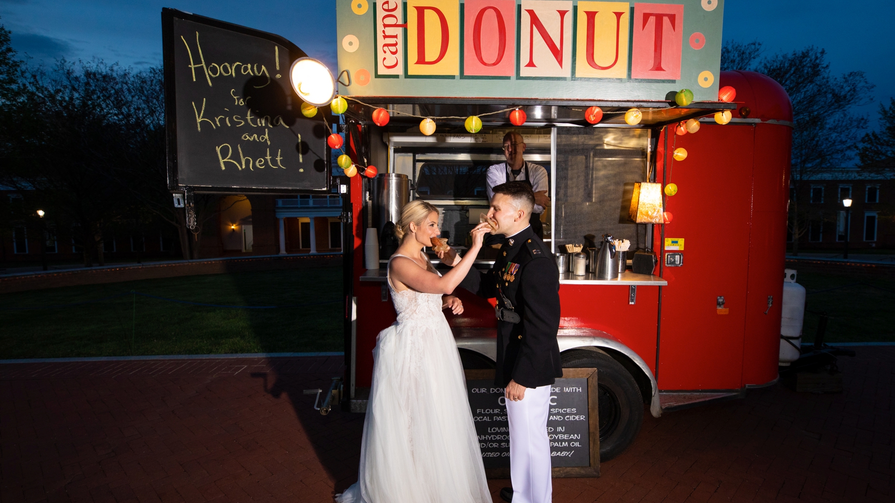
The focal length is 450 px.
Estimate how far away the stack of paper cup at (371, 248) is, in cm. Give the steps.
Edge pixels: (371, 227), (372, 269)
True size ≈ 37.4 cm
Apparent size = √((372 − 371)² + (269 − 227)²) = 42 px
Distance from the camera = focal length × true size / apparent size = 450 × 37.4 / 42 = 400.7 cm
